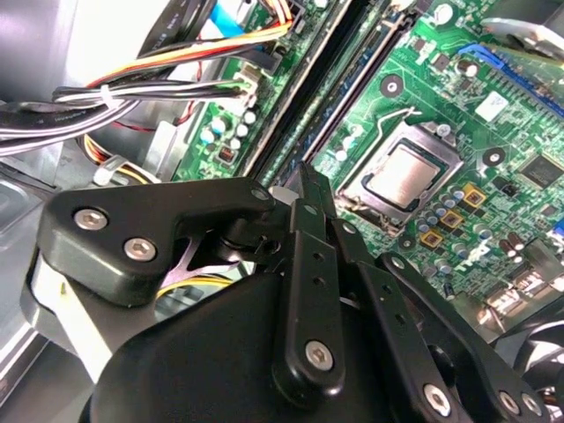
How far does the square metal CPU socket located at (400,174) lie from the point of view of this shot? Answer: 20.4 centimeters.
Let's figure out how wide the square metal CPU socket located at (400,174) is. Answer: 6.4 centimeters.
